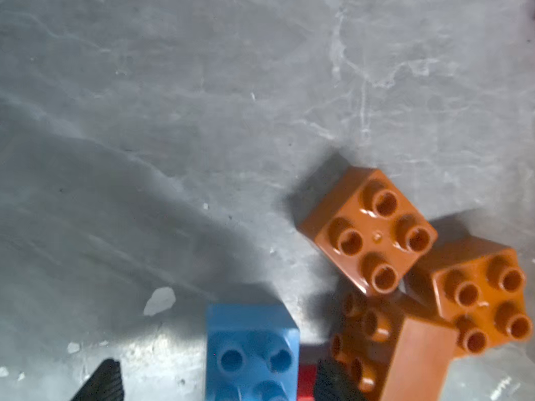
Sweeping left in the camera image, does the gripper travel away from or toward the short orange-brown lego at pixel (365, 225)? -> away from
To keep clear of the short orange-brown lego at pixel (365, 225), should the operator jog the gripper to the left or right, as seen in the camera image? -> left
